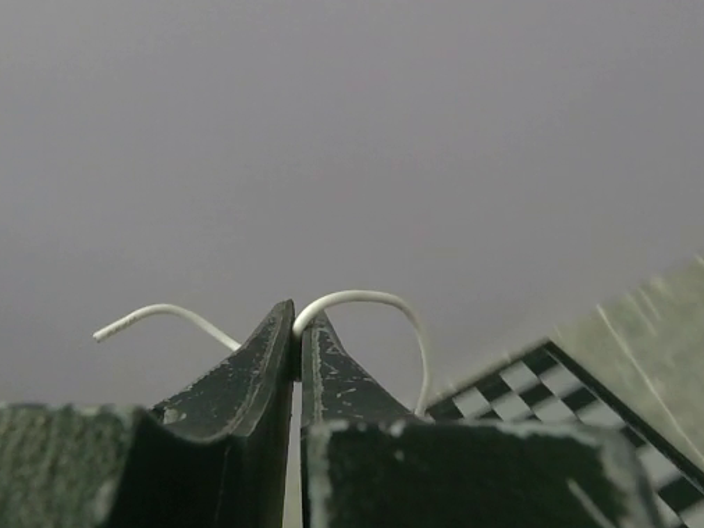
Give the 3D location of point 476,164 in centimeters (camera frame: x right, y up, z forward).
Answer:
(14.6, 11.7, 64.7)

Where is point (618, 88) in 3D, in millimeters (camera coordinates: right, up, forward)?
(314, 208, 651)

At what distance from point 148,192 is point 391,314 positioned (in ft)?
1.11

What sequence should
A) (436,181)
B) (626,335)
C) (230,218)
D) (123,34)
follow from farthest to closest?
(626,335), (436,181), (230,218), (123,34)

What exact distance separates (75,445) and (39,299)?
25.31 inches

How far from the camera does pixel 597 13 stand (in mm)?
600

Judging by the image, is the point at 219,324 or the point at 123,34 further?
the point at 219,324

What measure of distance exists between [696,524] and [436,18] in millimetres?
544

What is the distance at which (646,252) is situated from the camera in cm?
78.1

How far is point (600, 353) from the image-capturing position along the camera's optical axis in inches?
28.83

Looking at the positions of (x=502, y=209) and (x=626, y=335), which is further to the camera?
(x=626, y=335)

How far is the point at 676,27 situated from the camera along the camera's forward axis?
2.081ft

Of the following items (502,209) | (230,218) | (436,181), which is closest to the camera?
(230,218)

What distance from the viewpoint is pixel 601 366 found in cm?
71.6

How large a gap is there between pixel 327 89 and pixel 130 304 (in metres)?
0.33

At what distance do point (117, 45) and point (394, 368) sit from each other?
1.708ft

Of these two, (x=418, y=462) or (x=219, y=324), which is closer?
(x=418, y=462)

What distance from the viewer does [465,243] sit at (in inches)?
27.34

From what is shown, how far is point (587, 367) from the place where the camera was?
0.72 metres

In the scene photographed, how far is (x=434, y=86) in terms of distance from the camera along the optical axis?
59.0 centimetres

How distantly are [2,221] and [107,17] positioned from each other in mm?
235

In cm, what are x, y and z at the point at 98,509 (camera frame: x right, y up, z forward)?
(-1.4, -1.4, 3.0)

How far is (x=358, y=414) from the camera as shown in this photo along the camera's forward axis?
0.255 feet
